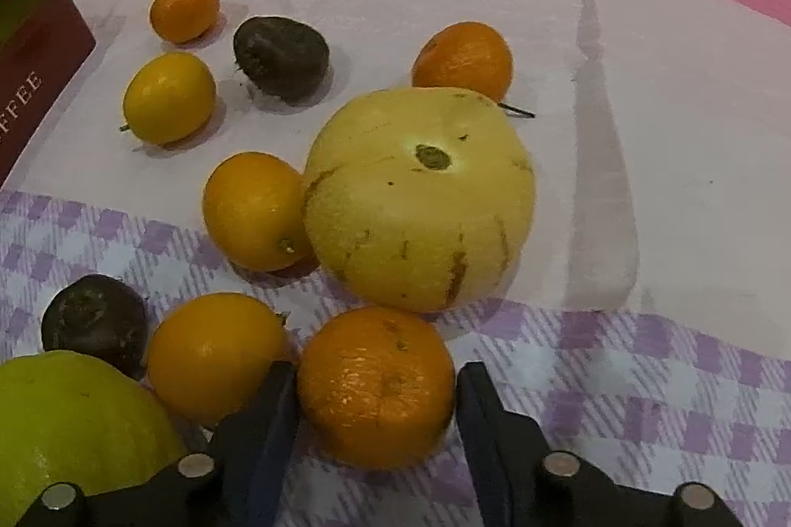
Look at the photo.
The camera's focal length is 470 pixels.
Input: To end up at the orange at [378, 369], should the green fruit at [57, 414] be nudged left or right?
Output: right
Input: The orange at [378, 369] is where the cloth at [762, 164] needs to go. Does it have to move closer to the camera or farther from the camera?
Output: closer
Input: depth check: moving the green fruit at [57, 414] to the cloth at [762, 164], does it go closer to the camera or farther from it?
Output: farther
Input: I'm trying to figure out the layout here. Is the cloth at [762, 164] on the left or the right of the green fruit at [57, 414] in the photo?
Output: right
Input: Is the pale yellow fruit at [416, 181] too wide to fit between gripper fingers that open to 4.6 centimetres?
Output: yes
